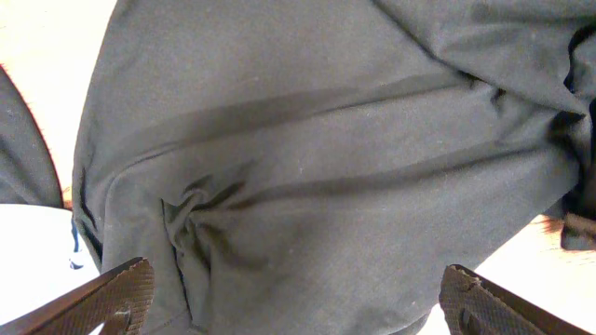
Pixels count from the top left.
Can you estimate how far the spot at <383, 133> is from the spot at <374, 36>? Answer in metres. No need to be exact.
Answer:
0.08 m
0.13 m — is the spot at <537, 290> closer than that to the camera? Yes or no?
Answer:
no
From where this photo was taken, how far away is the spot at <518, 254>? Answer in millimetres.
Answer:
277 mm
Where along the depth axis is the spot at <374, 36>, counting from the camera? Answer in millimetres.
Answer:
242 mm
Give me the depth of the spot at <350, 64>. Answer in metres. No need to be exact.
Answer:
0.25 m
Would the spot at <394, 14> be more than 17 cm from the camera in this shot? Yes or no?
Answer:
yes
